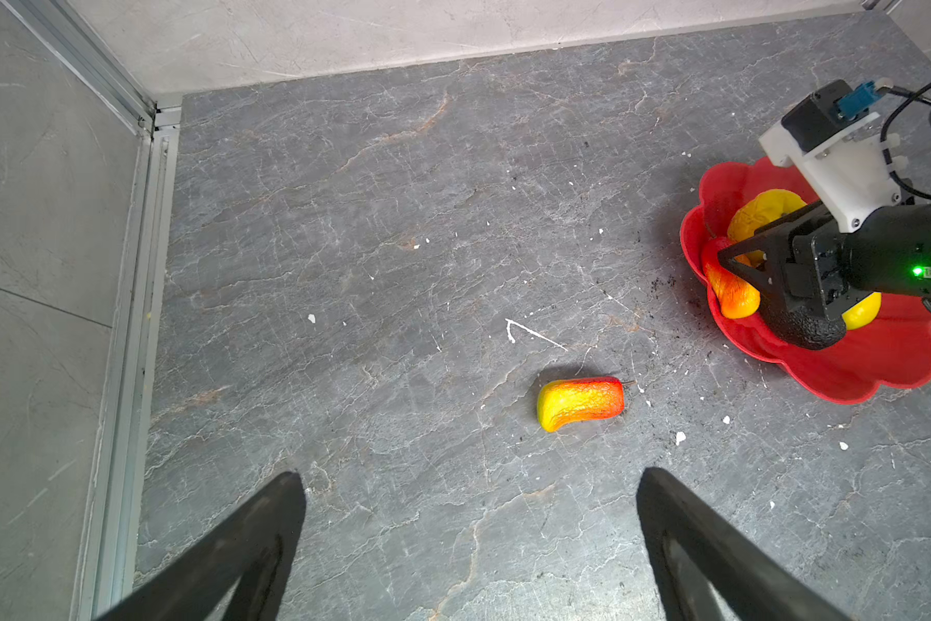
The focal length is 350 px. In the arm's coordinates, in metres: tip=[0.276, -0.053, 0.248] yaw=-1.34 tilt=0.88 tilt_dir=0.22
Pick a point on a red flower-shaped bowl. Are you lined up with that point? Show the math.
Red flower-shaped bowl: at (861, 369)
Going straight down, the gripper lands at: (465, 473)
Error right in the picture ≈ 0.369 m
Error up in the picture ≈ 0.080 m
Picture right, in the arm's axes = (cos(yaw), sin(yaw)) = (cos(-1.34), sin(-1.34)) = (0.229, -0.973)
Picture up, in the arm's axes = (-sin(yaw), cos(yaw)) = (0.973, 0.229)
Move = error right · picture right + error up · picture up = 0.369 · (0.229, -0.973) + 0.080 · (0.973, 0.229) = (0.162, -0.341) m
New position = tip + move = (0.276, -0.053) + (0.162, -0.341) = (0.438, -0.394) m
Length of the move = √(0.162² + (-0.341)²) = 0.378 m
Lined up (within 0.02 m)? 0.378 ≥ 0.02, so no
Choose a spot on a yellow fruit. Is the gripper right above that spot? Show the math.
Yellow fruit: at (861, 315)
Going straight down, the gripper lands at: (465, 473)
Error right in the picture ≈ 0.362 m
Error up in the picture ≈ 0.120 m
Picture right, in the arm's axes = (cos(yaw), sin(yaw)) = (cos(-1.34), sin(-1.34)) = (0.229, -0.973)
Picture up, in the arm's axes = (-sin(yaw), cos(yaw)) = (0.973, 0.229)
Move = error right · picture right + error up · picture up = 0.362 · (0.229, -0.973) + 0.120 · (0.973, 0.229) = (0.200, -0.325) m
New position = tip + move = (0.276, -0.053) + (0.200, -0.325) = (0.476, -0.378) m
Length of the move = √(0.200² + (-0.325)²) = 0.382 m
Lined up (within 0.02 m)? 0.382 ≥ 0.02, so no
